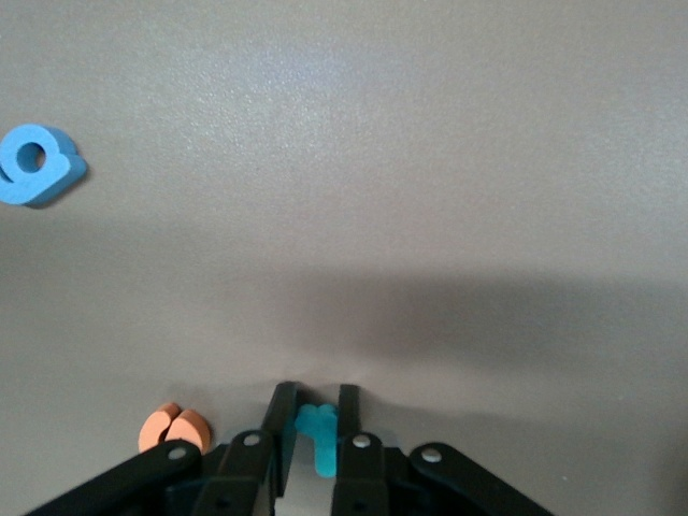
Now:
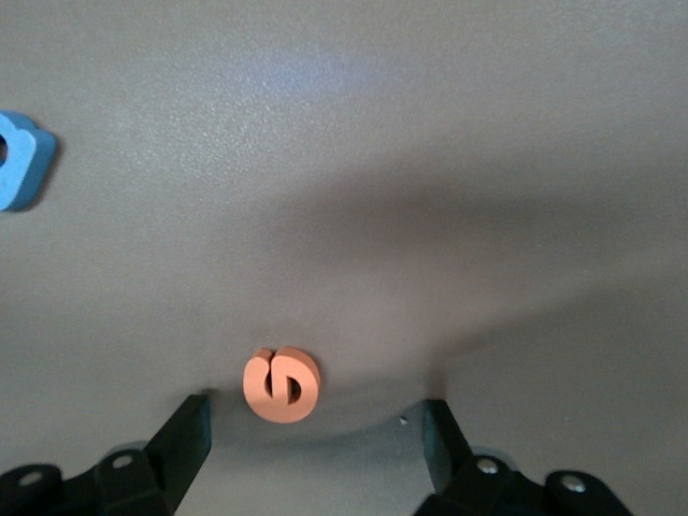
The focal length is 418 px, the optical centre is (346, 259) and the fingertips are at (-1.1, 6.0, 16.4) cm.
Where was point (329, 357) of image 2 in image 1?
[222, 429]
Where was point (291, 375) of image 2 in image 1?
[183, 437]
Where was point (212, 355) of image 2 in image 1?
[128, 391]
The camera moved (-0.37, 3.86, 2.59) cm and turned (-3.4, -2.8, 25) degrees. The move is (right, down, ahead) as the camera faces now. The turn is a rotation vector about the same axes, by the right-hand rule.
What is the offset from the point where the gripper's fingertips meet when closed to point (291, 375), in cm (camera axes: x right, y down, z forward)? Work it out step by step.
Match in image 1: (183, 437)
Lens distortion: small
With the camera's turn undone = (183, 437) rotated by (3.4, 2.8, -25) degrees = (291, 452)
Disparity in y = 452 - 375 = 77 px
Pixels from centre = 452 - 259 = 193 px
Depth = (focal length * move down - pixels from centre * move ahead) / disparity = (418 * 3.86 - 193 * 2.59) / 77 = (1613.48 - 499.87) / 77 = 1113.61 / 77 = 14.5 cm
Right of the camera = (x - centre x) * depth / focal length = (291 - 346) * 14.5 / 418 = -1.9 cm
Down from the camera = (y - centre y) * depth / focal length = (375 - 259) * 14.5 / 418 = 4.0 cm
From the fingertips = (right, down, depth) - fingertips = (-1.9, 4.0, 14.5) - (-1.1, 6.0, 16.4) = (-0.8, -2.0, -1.9) cm
Between the fingers? no
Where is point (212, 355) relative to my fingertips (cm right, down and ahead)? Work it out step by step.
Match in image 1: (128, 391)
Lens distortion: small
With the camera's turn undone = (128, 391) rotated by (3.4, 2.8, -25) degrees = (224, 434)
Disparity in y = 434 - 355 = 79 px
Pixels from centre = 434 - 259 = 175 px
Depth = (focal length * move down - pixels from centre * move ahead) / disparity = (418 * 3.86 - 175 * 2.59) / 79 = (1613.48 - 453.25) / 79 = 1160.23 / 79 = 14.7 cm
Right of the camera = (x - centre x) * depth / focal length = (212 - 346) * 14.7 / 418 = -4.7 cm
Down from the camera = (y - centre y) * depth / focal length = (355 - 259) * 14.7 / 418 = 3.4 cm
From the fingertips = (right, down, depth) - fingertips = (-4.7, 3.4, 14.7) - (-1.1, 6.0, 16.4) = (-3.6, -2.6, -1.7) cm
Between the fingers? no
